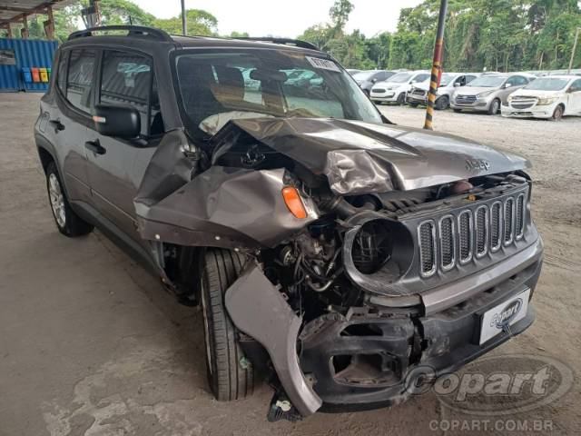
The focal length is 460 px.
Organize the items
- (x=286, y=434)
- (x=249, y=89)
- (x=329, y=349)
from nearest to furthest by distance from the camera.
1. (x=329, y=349)
2. (x=286, y=434)
3. (x=249, y=89)

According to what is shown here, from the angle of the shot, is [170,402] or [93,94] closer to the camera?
[170,402]

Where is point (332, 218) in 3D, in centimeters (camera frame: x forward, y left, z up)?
(200, -18, 0)

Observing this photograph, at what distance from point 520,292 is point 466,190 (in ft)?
1.85

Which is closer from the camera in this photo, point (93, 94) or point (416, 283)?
point (416, 283)

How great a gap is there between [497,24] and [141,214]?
136 feet

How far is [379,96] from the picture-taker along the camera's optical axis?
1970cm

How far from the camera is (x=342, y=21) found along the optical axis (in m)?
48.9

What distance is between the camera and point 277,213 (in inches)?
72.0

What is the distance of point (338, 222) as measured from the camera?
186cm

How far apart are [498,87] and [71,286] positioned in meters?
16.8

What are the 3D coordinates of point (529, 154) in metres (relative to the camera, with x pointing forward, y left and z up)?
(8.72, -4.53, 1.20)

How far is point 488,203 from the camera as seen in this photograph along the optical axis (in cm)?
221

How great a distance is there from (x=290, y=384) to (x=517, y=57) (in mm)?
42817

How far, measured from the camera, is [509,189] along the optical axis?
2.36m

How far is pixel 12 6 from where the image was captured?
68.9 ft

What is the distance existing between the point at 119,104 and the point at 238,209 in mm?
1617

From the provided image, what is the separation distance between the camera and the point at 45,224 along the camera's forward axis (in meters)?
4.84

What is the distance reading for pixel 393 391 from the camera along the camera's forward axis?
1.88 meters

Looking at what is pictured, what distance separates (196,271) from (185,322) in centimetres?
75

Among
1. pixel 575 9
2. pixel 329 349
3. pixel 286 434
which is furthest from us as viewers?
pixel 575 9

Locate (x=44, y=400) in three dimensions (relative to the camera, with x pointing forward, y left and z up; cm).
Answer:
(234, 125, -93)
